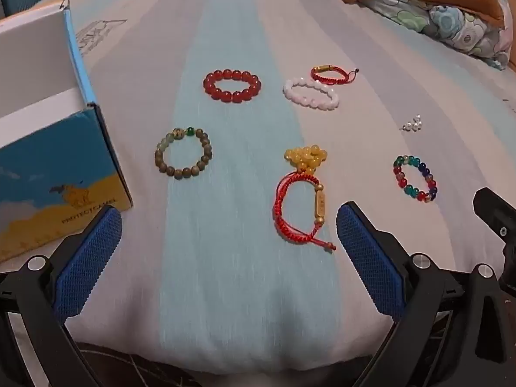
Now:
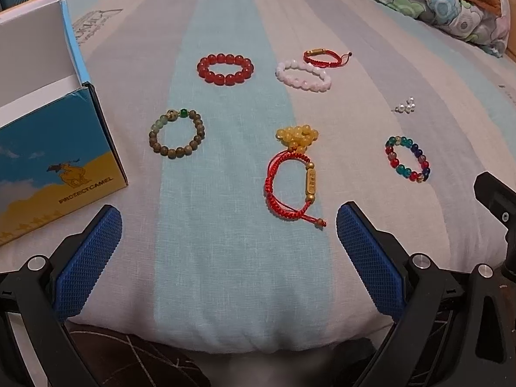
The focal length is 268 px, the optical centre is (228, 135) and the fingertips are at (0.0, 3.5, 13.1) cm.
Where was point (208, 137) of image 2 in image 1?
[215, 158]
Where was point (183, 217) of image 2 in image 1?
[189, 241]
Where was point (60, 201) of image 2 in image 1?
[62, 222]
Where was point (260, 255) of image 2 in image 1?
[268, 280]
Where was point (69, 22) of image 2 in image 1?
[73, 33]
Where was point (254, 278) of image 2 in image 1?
[261, 304]
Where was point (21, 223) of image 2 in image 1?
[21, 241]
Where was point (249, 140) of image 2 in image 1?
[257, 161]
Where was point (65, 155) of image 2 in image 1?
[68, 176]
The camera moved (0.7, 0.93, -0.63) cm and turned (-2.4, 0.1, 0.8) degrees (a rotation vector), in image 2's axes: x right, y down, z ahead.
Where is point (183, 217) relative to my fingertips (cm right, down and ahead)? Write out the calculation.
Same point in image 1: (189, 241)
Lens distortion: too large to triangulate
Estimated depth: about 21.4 cm
Right of the camera: about -3.8 cm
Down from the camera: about 6.8 cm
From the fingertips = (right, down, depth) - fingertips = (-3.8, 6.8, 21.4) - (0.0, 3.5, 13.1) = (-3.8, 3.3, 8.3) cm
Would closing now pinch that exact spot? no
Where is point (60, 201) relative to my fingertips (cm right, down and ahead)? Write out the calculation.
Same point in image 1: (62, 222)
Lens distortion: too large to triangulate
Estimated depth: about 19.0 cm
Right of the camera: about -14.3 cm
Down from the camera: about 5.6 cm
From the fingertips = (right, down, depth) - fingertips = (-14.3, 5.6, 19.0) - (0.0, 3.5, 13.1) = (-14.3, 2.1, 5.9) cm
Would closing now pinch that exact spot? no
